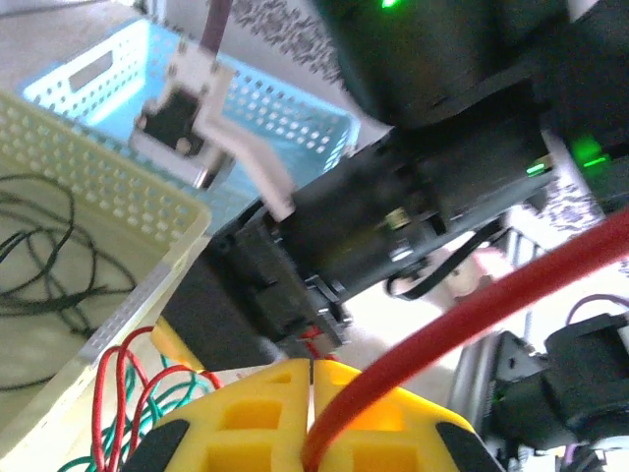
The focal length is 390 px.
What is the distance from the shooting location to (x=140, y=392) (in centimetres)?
28.8

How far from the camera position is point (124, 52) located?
441 mm

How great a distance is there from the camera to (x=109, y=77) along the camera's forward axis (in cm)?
43.3

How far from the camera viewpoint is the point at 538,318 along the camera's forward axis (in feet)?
1.63

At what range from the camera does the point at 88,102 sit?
1.355 feet

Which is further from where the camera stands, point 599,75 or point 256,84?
point 256,84

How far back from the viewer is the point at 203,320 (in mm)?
171

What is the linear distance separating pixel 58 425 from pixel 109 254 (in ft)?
0.47

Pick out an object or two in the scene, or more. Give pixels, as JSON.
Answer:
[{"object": "red cable", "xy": [472, 315]}]

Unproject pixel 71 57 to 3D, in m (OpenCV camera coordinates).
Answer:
(-0.228, -0.175, 0.368)

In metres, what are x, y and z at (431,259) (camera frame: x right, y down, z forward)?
(0.056, 0.009, 0.174)

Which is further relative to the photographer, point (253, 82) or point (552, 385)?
point (253, 82)

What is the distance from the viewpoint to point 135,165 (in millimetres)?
315

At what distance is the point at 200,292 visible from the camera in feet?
0.55

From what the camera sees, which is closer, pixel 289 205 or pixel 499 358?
pixel 289 205

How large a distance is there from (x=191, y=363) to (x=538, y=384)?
1.009ft

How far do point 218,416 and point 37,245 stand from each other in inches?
13.33

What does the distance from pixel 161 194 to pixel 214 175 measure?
171 mm
